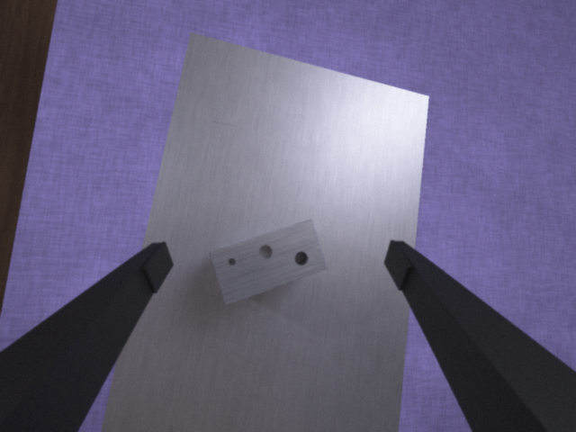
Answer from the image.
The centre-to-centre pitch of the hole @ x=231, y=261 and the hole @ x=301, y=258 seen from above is 4 centimetres.
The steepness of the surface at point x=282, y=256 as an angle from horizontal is 0°.
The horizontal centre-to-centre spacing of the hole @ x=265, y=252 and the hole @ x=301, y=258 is 2 centimetres.
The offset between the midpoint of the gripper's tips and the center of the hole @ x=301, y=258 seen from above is 2 centimetres.
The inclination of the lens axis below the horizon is 80°.
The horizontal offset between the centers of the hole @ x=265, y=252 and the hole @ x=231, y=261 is 2 centimetres.
